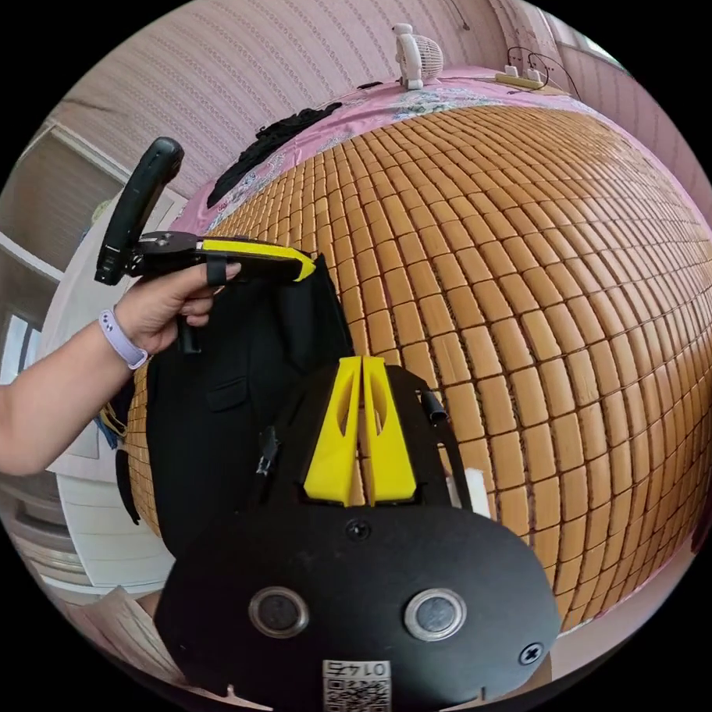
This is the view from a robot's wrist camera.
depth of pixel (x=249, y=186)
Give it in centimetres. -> 50.5 centimeters.
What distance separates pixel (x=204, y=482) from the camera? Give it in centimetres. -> 23.1 centimeters.
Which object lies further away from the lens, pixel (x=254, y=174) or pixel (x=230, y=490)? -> Pixel (x=254, y=174).
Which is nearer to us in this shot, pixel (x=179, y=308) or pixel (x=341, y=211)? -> Pixel (x=179, y=308).
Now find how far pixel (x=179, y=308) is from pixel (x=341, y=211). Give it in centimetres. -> 22.7 centimeters.
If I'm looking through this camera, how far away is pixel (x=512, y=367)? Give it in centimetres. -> 13.0 centimeters.
